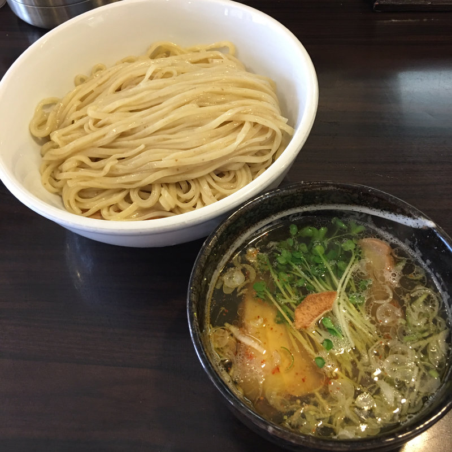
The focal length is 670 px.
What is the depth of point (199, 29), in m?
0.52
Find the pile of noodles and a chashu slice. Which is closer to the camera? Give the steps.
Pile of noodles: pixel (159, 132), depth ≈ 45.8 cm
Chashu slice: pixel (272, 355), depth ≈ 37.5 cm
Compare the depths: 37.5 < 45.8
Closer: chashu slice
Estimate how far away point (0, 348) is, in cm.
41.9
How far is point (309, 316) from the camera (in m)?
0.38
